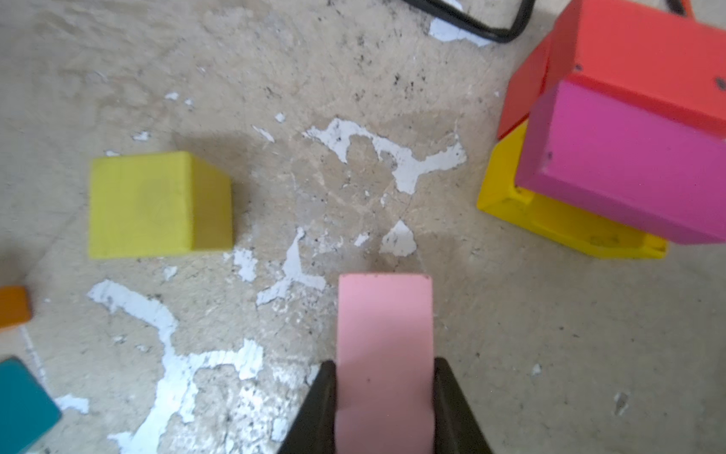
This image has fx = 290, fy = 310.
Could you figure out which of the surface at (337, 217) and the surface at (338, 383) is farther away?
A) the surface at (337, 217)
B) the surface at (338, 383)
A)
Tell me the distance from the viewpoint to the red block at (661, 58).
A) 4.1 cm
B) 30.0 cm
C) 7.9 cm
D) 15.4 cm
C)
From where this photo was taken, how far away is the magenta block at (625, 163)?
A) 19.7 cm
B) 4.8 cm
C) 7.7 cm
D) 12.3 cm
C)
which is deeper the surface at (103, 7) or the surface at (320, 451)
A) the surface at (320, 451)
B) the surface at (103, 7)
B)
